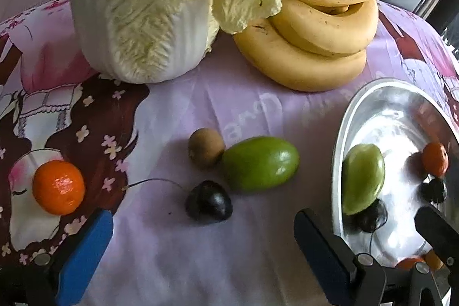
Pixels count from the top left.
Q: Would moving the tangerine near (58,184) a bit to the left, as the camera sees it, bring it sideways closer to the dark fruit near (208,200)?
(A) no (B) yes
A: A
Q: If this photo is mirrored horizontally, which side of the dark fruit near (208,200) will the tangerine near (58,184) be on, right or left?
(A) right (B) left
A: A
